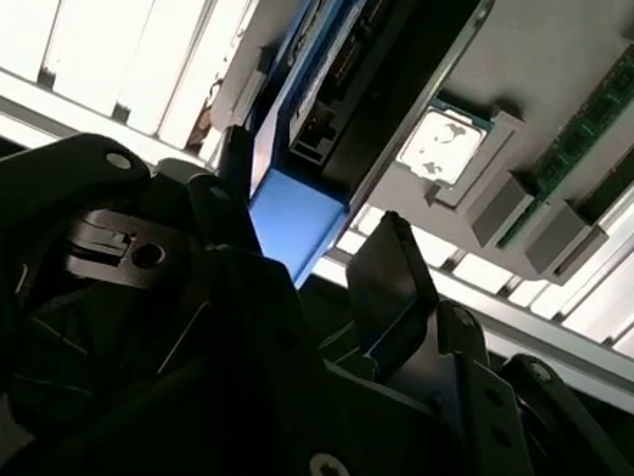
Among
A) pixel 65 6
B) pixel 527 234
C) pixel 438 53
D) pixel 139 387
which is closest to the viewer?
pixel 139 387

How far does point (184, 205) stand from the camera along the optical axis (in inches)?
4.31

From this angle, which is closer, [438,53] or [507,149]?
[438,53]

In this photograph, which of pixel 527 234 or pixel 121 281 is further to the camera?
pixel 527 234

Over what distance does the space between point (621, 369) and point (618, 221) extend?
0.366 feet

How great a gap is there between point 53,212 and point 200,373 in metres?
0.034

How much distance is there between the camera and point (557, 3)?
0.253 metres

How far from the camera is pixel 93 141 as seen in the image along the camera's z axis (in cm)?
10.4

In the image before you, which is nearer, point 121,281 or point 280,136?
point 121,281

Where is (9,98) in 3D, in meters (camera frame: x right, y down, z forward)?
(-0.155, -0.071, 0.272)

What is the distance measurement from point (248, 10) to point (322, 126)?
155mm

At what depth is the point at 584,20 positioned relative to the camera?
258 mm

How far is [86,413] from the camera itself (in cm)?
6.6

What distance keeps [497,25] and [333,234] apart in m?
0.170

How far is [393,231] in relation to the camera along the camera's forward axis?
0.147 metres

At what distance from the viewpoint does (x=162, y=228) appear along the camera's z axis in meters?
0.103

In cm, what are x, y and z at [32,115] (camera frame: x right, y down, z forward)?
(-14.6, -6.3, 27.7)

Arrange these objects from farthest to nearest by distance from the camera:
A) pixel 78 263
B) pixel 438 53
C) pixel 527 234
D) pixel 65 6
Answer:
pixel 527 234 > pixel 65 6 > pixel 438 53 > pixel 78 263

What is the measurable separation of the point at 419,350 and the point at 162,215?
0.189 feet

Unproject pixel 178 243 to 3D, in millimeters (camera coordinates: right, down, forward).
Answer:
(-26, 1, 104)

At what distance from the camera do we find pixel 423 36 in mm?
116

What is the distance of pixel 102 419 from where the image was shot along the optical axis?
2.58 inches

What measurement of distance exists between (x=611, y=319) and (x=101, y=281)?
0.333 m
